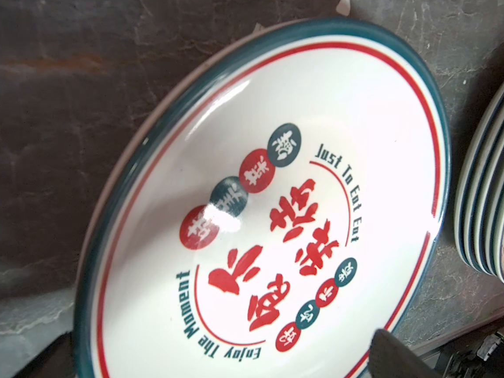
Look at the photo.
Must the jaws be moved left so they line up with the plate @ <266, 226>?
No.
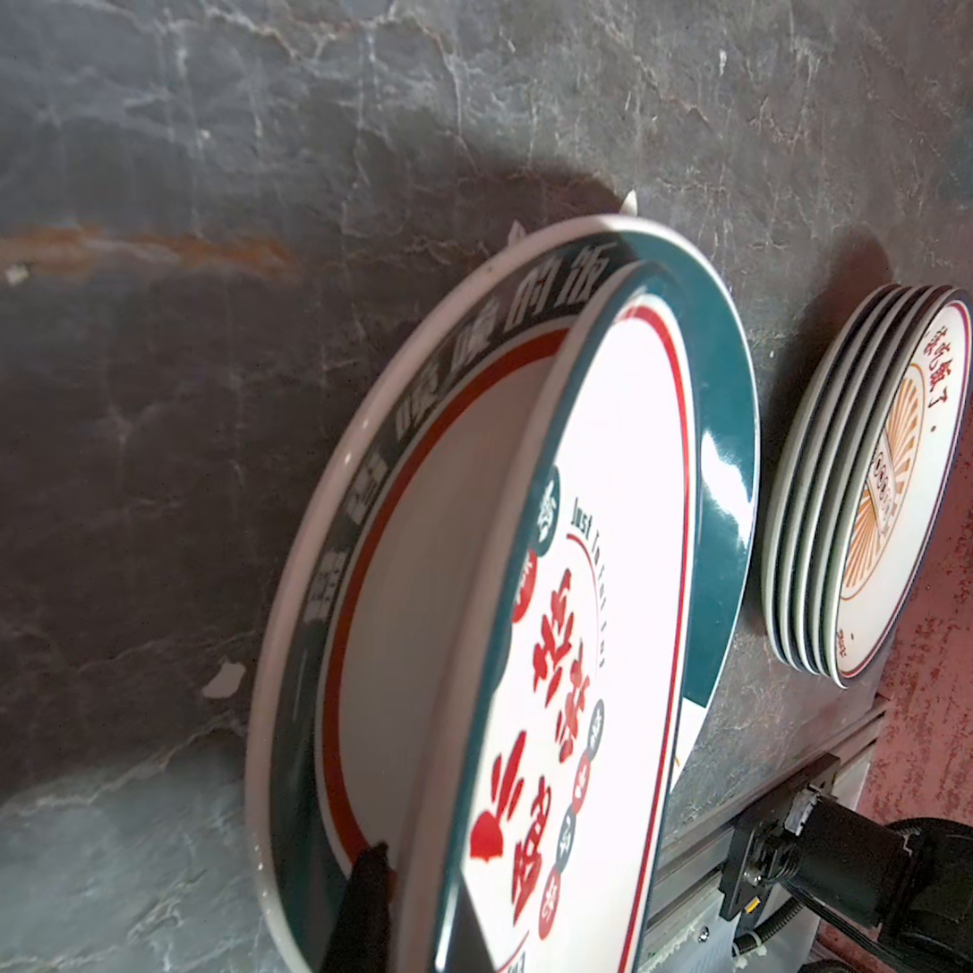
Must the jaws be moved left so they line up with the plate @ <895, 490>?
No.
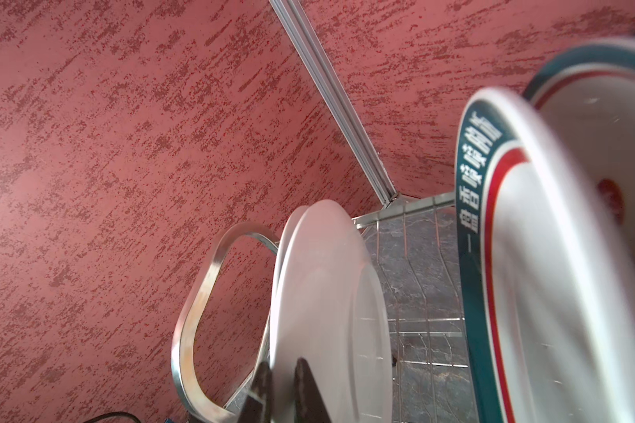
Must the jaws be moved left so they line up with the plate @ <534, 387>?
No.
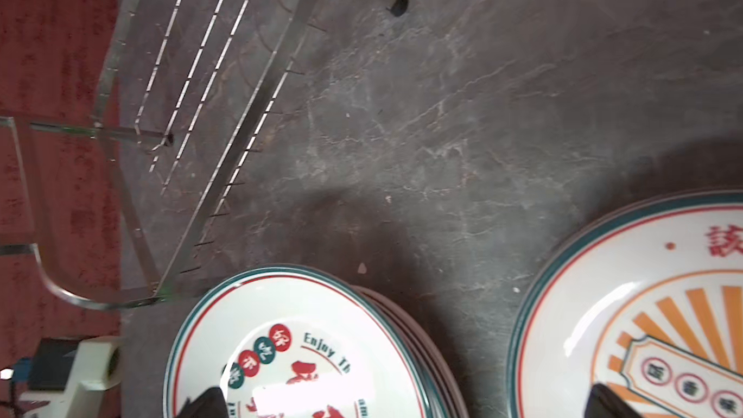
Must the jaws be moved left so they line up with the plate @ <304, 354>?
Yes.
